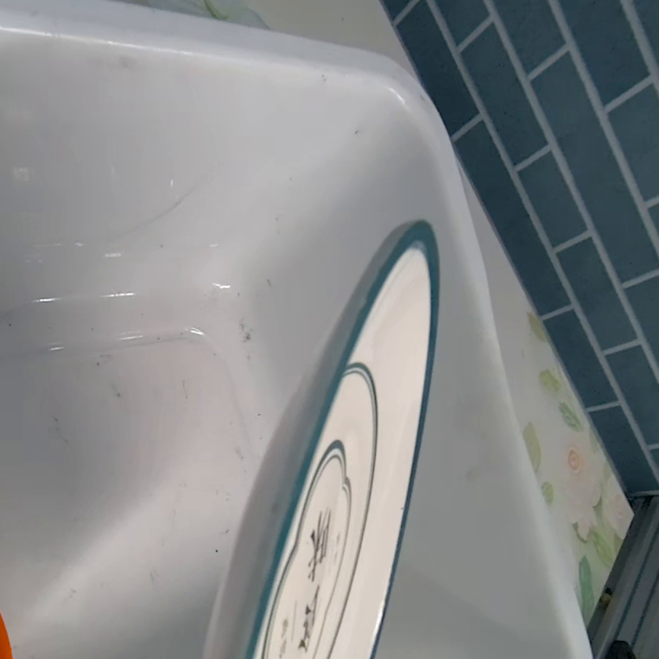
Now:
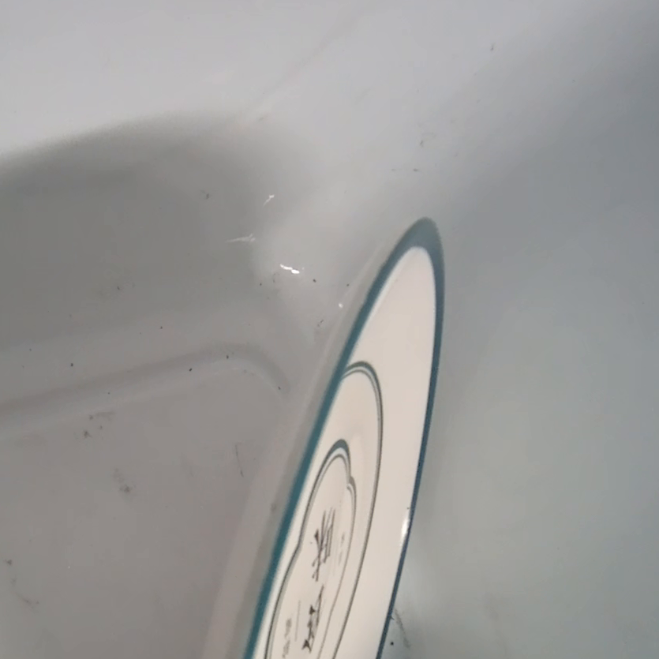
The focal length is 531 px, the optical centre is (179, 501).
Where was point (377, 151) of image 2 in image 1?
[246, 225]
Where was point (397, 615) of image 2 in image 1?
hidden
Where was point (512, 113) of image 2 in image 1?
[308, 207]
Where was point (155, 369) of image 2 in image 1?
[137, 335]
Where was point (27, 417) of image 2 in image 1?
[69, 351]
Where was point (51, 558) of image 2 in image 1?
[77, 421]
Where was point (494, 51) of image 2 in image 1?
[283, 184]
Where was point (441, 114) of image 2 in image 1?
[272, 208]
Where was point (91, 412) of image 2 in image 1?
[101, 353]
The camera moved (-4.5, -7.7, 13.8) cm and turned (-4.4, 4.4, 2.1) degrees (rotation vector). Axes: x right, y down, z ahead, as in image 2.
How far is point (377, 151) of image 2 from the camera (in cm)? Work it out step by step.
In image 1: (246, 225)
Lens distortion: small, but non-square pixels can throw off triangulation
Depth by eye ≈ 14.5 cm
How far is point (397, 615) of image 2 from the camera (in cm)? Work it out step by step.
In image 1: hidden, so can't triangulate
Depth by eye ≈ 22.7 cm
